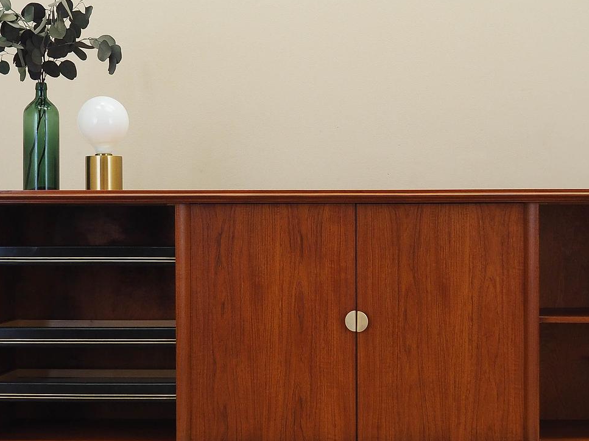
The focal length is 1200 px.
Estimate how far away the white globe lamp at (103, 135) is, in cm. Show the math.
Edges: (102, 96), (102, 189)
Physical span ~ 23.8 cm
Apparent span = 189 - 96 = 93 px
Distance from the camera = focal length * physical span / apparent span = 1200 * 23.8 / 93 = 307.1 cm
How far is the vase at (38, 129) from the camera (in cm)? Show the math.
Edges: (41, 80), (41, 189)
Physical span ~ 26.9 cm
Apparent span = 189 - 80 = 109 px
Distance from the camera = focal length * physical span / apparent span = 1200 * 26.9 / 109 = 296.1 cm
